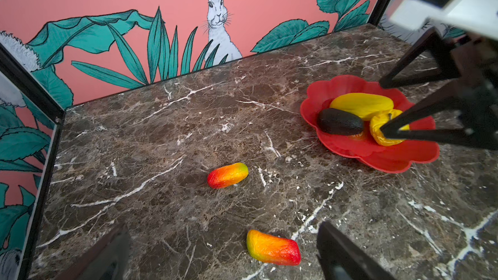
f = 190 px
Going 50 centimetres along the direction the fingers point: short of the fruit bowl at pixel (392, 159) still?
no
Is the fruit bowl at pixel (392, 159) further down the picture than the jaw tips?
No.
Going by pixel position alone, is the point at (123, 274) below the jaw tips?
Yes.
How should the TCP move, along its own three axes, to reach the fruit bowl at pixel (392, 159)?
33.0 centimetres right, 13.4 centimetres down, 23.3 centimetres forward.
